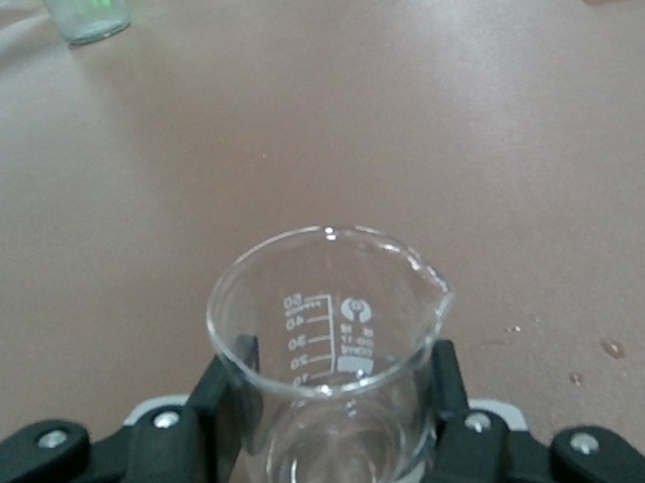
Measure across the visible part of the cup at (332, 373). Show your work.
Actual span ≈ 4.4 cm
Edges: (231, 373), (430, 373)
Apparent span = 430 - 231 = 199 px
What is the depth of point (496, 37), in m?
0.38
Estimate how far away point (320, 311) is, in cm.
16.6
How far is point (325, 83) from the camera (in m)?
0.38
